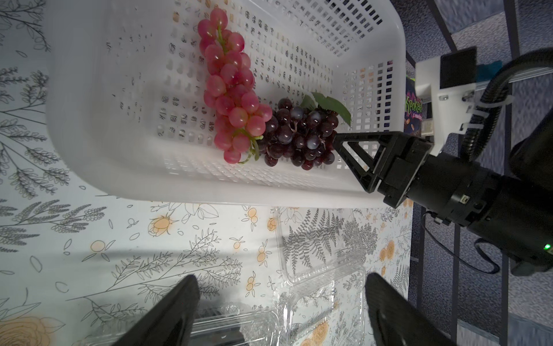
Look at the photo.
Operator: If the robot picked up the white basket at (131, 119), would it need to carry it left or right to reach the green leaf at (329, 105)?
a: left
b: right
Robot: b
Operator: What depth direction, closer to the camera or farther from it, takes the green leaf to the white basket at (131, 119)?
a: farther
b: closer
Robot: b
